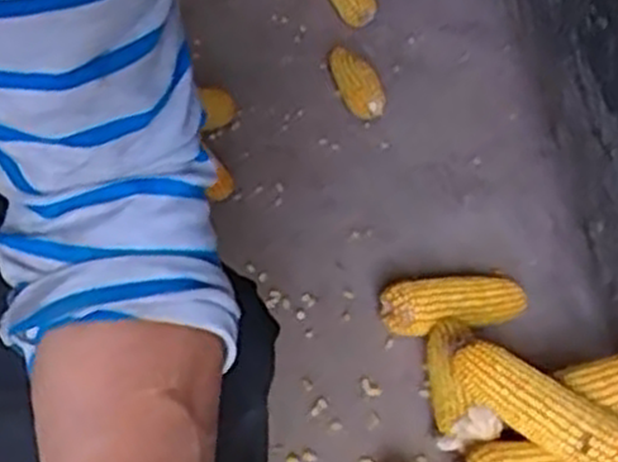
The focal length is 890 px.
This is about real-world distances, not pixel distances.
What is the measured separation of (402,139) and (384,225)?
192mm

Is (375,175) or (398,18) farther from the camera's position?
(398,18)

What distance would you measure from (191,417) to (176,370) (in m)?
0.016

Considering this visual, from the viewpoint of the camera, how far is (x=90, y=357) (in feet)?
0.958

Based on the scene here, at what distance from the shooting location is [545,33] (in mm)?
1352

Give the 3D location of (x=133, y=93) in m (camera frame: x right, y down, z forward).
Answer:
(-0.058, -0.046, 0.291)

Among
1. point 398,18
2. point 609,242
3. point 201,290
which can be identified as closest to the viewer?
point 201,290

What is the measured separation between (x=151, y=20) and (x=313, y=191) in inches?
34.13

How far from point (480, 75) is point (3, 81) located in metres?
1.200

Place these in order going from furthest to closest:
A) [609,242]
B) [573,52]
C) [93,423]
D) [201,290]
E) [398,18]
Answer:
[398,18], [573,52], [609,242], [201,290], [93,423]

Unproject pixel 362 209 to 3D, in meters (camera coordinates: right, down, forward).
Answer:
(0.067, -0.027, 1.118)

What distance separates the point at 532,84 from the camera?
52.01 inches

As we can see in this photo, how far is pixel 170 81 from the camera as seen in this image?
1.015 feet

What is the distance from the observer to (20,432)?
37.9 cm

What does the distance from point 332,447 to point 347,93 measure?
1.859ft

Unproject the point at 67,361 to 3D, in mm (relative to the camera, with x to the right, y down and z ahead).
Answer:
(-81, 44, 295)

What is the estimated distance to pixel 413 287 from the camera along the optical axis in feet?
3.133

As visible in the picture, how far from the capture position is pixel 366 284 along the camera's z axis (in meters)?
1.019

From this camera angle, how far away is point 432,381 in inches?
36.02

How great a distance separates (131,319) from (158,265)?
0.022 meters

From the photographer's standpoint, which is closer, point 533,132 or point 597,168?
point 597,168

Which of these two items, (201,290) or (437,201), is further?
(437,201)

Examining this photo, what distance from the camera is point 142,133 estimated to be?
1.009 feet
